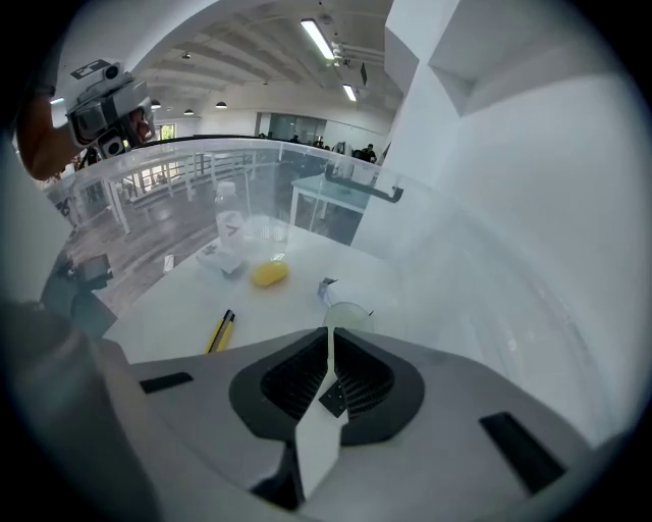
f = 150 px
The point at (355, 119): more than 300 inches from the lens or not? no
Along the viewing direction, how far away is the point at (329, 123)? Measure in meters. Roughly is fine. 4.04 meters
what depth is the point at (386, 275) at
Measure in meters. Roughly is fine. 0.49 meters
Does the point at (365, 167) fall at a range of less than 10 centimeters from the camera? no
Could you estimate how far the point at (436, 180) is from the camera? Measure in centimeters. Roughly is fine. 45 centimeters
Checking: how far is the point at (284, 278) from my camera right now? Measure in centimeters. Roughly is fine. 38 centimeters
